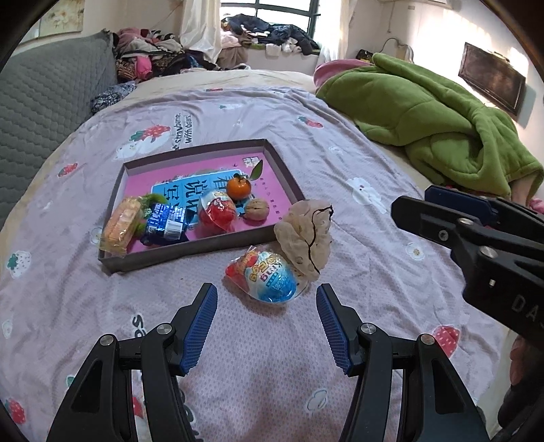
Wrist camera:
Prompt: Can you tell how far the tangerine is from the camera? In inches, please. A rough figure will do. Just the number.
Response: 12

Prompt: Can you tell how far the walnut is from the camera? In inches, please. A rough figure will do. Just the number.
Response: 11

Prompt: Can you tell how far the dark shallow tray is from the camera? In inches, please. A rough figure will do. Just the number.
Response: 10

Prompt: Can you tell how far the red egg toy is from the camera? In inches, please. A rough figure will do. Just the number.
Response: 10

